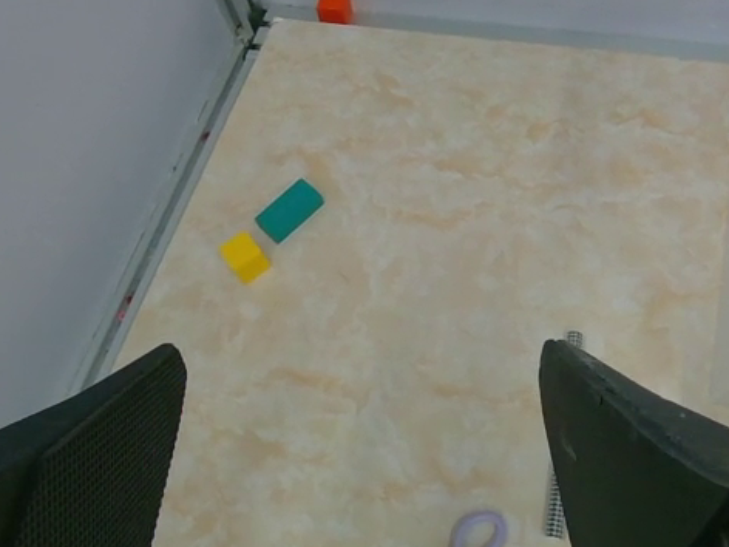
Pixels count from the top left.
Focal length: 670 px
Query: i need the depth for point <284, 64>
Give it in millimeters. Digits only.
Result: 599
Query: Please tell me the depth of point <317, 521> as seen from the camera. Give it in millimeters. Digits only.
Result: 422
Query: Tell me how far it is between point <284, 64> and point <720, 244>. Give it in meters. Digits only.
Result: 0.385
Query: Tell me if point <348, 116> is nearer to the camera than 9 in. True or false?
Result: False
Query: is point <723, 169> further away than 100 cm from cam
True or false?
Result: False
